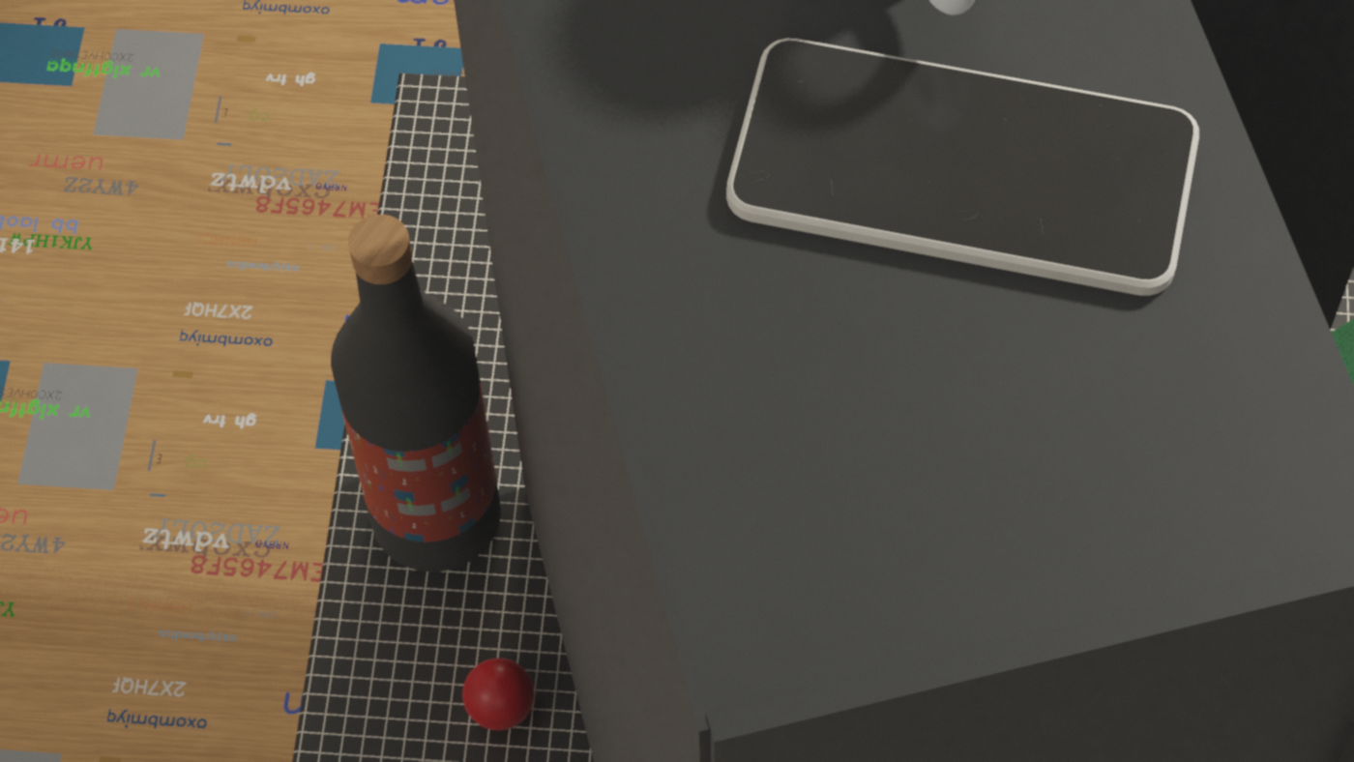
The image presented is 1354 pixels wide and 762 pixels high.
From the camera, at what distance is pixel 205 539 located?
2.316m

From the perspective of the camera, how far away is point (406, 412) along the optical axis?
4.794ft

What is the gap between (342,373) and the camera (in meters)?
1.466

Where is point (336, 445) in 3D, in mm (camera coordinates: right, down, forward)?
(-285, 54, 2356)

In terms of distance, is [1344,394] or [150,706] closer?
[1344,394]

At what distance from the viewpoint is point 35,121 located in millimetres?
2521

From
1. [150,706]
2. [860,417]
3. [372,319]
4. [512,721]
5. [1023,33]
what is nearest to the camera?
[860,417]

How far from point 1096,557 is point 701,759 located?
0.135 m

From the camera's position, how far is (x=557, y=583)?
151.3cm

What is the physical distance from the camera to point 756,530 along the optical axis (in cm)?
86.8

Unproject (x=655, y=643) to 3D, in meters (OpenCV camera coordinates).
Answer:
(-0.007, 0.086, 0.927)

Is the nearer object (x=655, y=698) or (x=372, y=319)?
(x=655, y=698)

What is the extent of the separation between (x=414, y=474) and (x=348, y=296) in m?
0.927

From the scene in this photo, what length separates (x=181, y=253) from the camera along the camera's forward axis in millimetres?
2450

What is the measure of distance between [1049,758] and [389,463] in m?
0.656

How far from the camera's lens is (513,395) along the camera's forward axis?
152.8 cm

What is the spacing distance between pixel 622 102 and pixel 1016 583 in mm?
216
